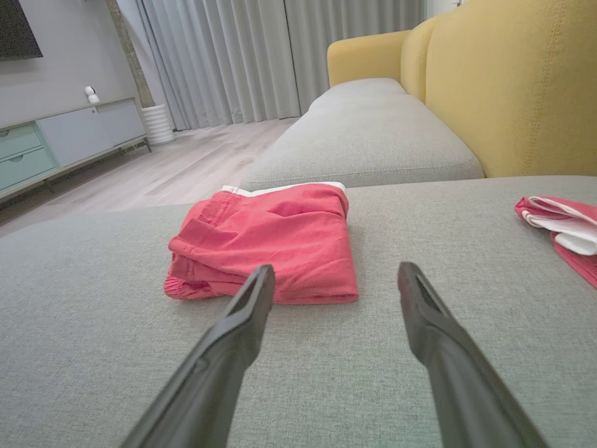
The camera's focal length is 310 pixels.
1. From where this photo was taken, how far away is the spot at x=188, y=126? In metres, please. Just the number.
4.219
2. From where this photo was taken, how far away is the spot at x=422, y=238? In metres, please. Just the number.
0.291
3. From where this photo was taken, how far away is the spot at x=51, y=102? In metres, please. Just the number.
2.599
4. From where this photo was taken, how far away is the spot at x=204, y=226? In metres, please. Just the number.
0.272
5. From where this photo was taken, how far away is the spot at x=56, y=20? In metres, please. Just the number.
2.690
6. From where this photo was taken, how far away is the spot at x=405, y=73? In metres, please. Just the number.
2.111
